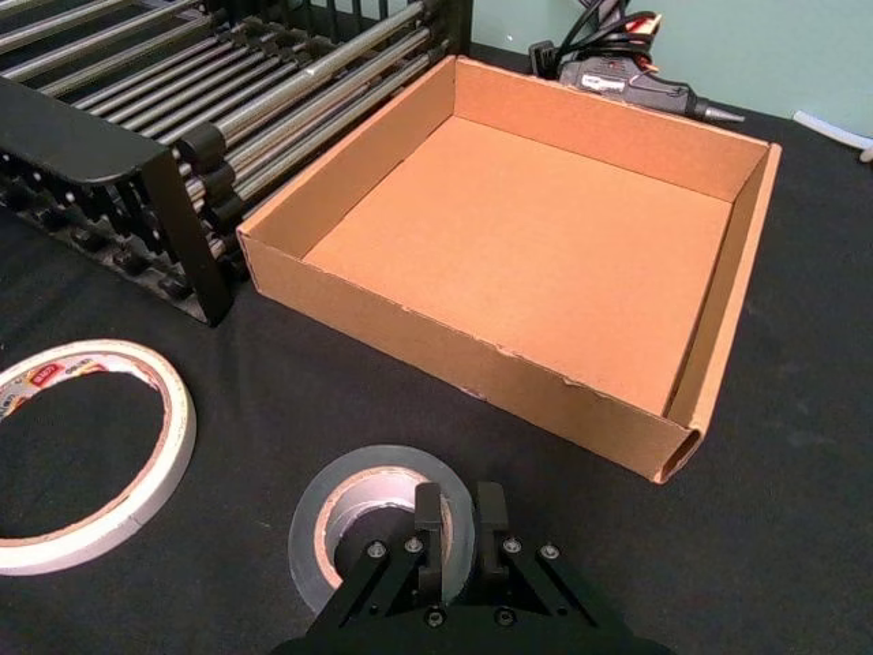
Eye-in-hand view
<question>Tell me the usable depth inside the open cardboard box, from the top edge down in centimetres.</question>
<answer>About 4 cm.</answer>
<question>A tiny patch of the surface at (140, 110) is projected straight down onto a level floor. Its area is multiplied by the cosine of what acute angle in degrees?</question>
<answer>About 8°.</answer>
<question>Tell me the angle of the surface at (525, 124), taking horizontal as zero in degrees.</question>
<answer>About 86°.</answer>
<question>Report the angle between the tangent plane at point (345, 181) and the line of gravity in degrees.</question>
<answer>About 1°.</answer>
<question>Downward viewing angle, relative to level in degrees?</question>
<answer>About 50°.</answer>
